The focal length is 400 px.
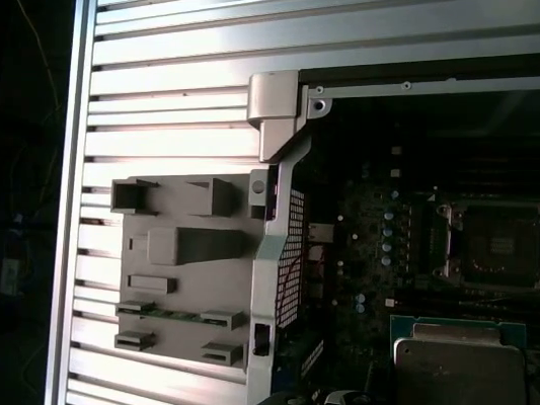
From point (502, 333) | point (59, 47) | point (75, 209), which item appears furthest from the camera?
point (59, 47)

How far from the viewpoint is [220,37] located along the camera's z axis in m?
0.40

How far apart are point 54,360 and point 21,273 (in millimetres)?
1362

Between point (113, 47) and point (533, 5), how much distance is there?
396 mm

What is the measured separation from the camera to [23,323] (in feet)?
5.05

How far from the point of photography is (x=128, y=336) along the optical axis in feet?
1.23

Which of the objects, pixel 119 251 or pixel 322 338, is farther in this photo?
pixel 119 251

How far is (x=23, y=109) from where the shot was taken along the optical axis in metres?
1.57

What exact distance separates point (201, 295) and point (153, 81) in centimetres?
22.3

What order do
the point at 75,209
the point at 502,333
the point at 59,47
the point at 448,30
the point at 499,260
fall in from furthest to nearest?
the point at 59,47
the point at 75,209
the point at 448,30
the point at 499,260
the point at 502,333

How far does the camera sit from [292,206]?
0.25 metres

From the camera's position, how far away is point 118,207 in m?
0.39

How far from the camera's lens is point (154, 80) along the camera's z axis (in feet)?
1.36

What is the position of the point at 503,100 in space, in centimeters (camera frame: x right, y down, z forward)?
(12.0, -5.2, 20.8)

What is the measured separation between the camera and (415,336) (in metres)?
0.14

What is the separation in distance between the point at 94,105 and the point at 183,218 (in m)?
0.17

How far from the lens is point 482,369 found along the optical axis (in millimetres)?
127

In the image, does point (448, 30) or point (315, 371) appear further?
point (448, 30)

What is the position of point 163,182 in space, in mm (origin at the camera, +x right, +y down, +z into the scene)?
(-104, -19, 392)

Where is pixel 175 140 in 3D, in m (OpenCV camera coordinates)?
(-0.095, -0.062, 0.405)

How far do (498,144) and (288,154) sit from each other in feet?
0.51

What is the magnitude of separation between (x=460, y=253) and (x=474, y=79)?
0.12 meters

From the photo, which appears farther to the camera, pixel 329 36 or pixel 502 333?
pixel 329 36
